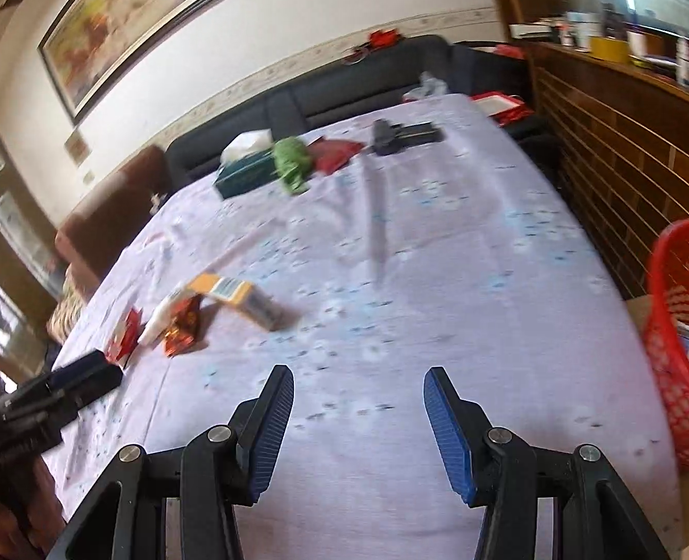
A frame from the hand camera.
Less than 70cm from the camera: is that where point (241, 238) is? yes
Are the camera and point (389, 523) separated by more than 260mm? no
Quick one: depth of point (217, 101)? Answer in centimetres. about 165.0cm
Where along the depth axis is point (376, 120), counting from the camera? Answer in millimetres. about 572mm
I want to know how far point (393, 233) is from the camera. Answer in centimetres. about 32.6cm
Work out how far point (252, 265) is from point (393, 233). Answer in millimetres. about 176mm
